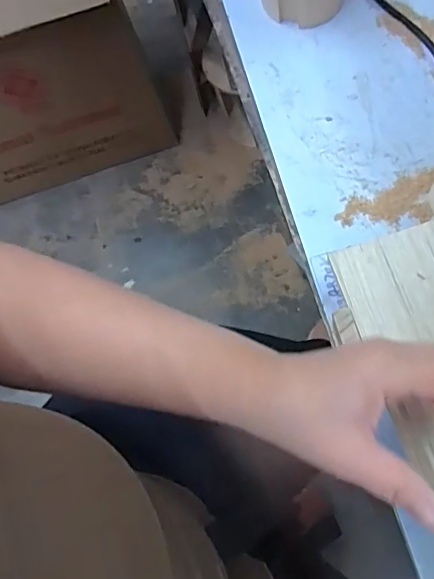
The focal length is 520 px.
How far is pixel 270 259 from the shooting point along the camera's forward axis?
1.140 metres

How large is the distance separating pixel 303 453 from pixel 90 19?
87.9 centimetres

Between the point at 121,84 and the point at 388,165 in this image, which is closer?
the point at 388,165

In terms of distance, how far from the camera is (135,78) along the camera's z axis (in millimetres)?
1066

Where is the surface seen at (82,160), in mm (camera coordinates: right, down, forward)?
(-295, -301, 1246)

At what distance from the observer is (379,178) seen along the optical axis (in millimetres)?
415

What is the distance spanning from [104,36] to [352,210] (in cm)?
73.3

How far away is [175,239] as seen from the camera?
47.63 inches

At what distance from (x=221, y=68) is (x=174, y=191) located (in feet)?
1.017

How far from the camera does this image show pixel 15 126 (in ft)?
3.669

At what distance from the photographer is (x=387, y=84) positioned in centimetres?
44.6

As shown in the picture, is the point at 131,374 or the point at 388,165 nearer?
the point at 131,374

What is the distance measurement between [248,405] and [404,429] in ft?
0.380

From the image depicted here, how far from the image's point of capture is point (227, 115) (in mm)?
1290

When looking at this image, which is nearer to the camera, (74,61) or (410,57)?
(410,57)

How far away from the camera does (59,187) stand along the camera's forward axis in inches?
51.63

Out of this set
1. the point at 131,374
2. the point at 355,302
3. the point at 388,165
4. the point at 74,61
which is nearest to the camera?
the point at 131,374

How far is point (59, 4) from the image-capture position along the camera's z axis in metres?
0.819

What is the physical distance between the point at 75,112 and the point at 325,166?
0.832 m

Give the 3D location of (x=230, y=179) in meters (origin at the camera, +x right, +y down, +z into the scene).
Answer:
(0.041, -0.270, 1.257)

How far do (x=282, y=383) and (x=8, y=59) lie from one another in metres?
0.922

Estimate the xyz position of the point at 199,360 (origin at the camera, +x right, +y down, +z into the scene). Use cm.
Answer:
(-0.7, 3.6, 28.4)

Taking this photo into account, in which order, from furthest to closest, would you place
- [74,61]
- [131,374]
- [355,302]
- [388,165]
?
[74,61], [388,165], [355,302], [131,374]
